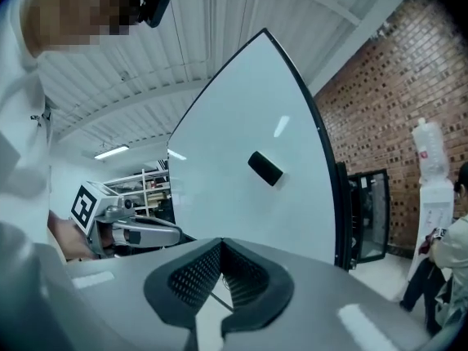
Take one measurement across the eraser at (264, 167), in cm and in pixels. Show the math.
Real size ≈ 11.4 cm
Edge pixels: (250, 155), (278, 180)
Apparent size = √((278 - 250)² + (180 - 155)²) = 38 px
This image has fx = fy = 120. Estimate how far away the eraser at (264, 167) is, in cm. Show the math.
Distance = focal length × real size / apparent size = 120 × 11.4 / 38 = 36.0 cm
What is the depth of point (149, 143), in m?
3.622
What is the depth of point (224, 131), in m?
0.528
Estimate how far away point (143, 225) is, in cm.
16.2
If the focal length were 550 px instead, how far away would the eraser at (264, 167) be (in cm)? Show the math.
Distance = focal length × real size / apparent size = 550 × 11.4 / 38 = 165.0 cm
